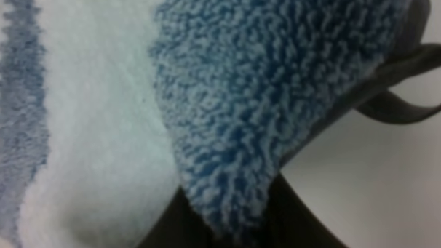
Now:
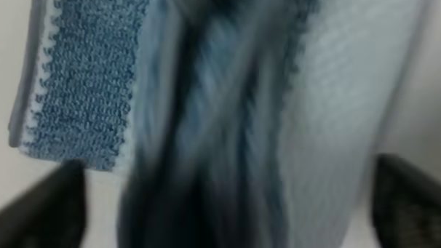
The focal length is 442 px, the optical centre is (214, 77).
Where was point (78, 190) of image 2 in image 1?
on the gripper
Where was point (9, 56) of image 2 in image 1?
out of view
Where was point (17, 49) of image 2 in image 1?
out of view
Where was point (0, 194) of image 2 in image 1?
out of view
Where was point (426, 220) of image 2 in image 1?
on the gripper
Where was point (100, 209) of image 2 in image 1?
out of view
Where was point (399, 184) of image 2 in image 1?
on the gripper
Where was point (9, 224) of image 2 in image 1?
on the gripper
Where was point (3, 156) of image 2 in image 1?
out of view
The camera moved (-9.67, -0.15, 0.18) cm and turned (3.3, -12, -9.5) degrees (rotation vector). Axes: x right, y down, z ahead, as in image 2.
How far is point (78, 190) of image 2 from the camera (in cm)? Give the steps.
Same point in image 1: it moves with the camera, so can't triangulate
Depth by eye ≈ 11.0 cm
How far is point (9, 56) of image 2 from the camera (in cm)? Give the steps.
Same point in image 1: out of view, so can't triangulate
Depth by eye ≈ 25.1 cm
